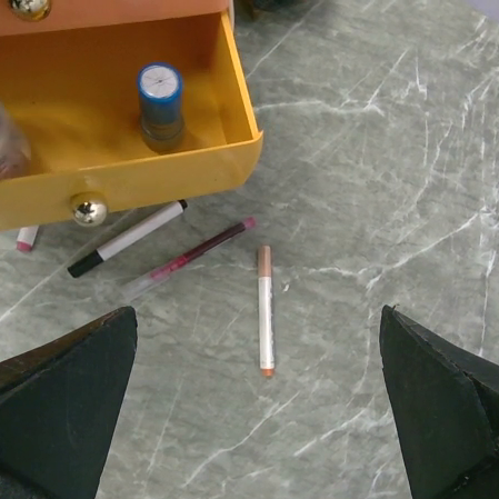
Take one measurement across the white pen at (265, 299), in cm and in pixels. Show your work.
True size ≈ 12.4 cm
Edge pixels: (264, 246), (267, 376)
Size in pixels = √((267 - 264)² + (376 - 246)²) = 130 px
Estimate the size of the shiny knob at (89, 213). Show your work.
True size ≈ 2.0 cm
Edge pixels: (89, 193), (89, 226)
Size in pixels = 226 - 193 = 33 px
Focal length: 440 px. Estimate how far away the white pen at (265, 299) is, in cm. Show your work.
Depth = focal length × true size / size in pixels = 440 × 12.4 / 130 = 42.0 cm
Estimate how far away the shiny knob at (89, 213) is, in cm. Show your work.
Depth = focal length × true size / size in pixels = 440 × 2.0 / 33 = 26.7 cm
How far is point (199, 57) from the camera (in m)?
0.324
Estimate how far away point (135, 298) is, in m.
0.397
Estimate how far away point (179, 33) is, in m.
0.316
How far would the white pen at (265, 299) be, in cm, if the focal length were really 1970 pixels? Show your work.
Depth = focal length × true size / size in pixels = 1970 × 12.4 / 130 = 187.9 cm
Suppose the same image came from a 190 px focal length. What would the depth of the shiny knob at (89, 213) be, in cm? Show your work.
Depth = focal length × true size / size in pixels = 190 × 2.0 / 33 = 11.5 cm
